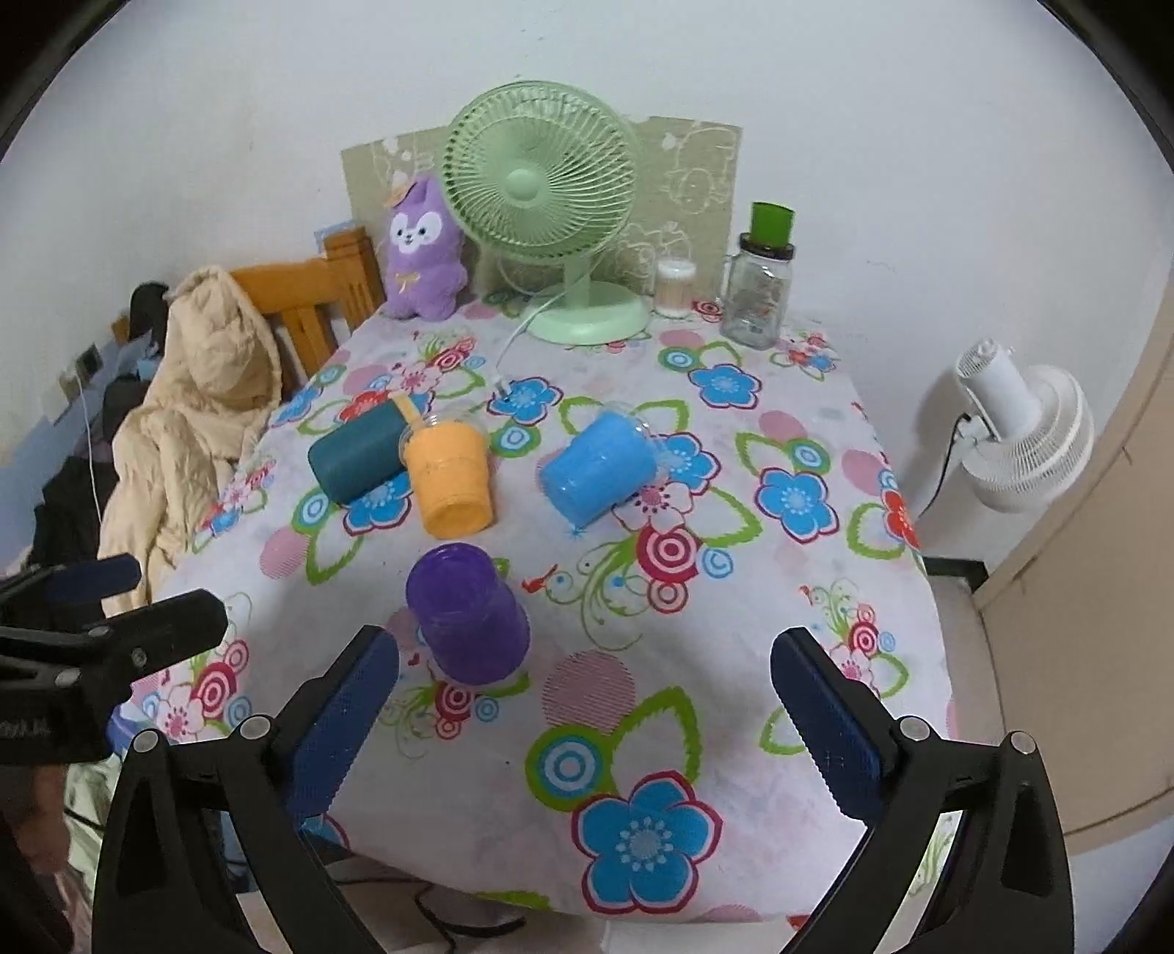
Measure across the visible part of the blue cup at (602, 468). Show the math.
Actual size ≈ 6.0 cm
Edge pixels: (573, 438), (629, 496)
Size in pixels = √((629 - 573)² + (496 - 438)²) = 81 px
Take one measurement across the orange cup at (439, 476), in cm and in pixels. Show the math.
Actual size ≈ 6.1 cm
Edge pixels: (410, 479), (489, 473)
Size in pixels = √((489 - 410)² + (479 - 473)²) = 79 px
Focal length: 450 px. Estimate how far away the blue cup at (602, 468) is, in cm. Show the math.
Depth = focal length · actual size / size in pixels = 450 · 6.0 / 81 = 33.3 cm
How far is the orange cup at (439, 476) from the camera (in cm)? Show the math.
Depth = focal length · actual size / size in pixels = 450 · 6.1 / 79 = 34.7 cm
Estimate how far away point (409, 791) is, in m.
0.221
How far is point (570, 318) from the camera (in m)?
0.545
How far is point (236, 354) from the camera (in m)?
0.591
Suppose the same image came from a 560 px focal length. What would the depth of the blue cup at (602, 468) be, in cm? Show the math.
Depth = focal length · actual size / size in pixels = 560 · 6.0 / 81 = 41.5 cm
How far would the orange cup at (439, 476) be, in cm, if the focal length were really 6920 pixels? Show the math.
Depth = focal length · actual size / size in pixels = 6920 · 6.1 / 79 = 534.3 cm
